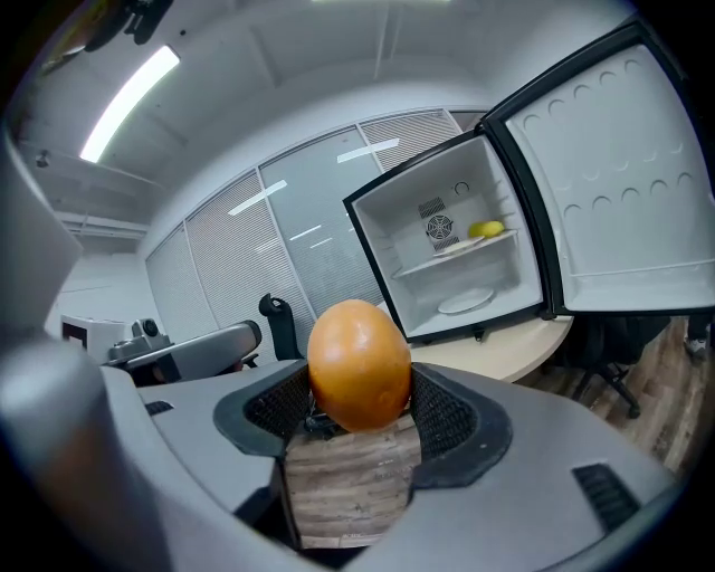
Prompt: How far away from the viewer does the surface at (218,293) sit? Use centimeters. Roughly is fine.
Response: approximately 148 cm

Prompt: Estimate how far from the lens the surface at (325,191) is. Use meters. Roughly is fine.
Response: approximately 1.42 m

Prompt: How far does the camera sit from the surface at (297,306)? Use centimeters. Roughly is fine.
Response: approximately 149 cm

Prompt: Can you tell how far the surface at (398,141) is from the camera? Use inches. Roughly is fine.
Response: approximately 54 in

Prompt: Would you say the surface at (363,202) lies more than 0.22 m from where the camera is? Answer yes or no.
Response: yes

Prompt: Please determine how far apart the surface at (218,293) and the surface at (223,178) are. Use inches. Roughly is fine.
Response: approximately 50 in

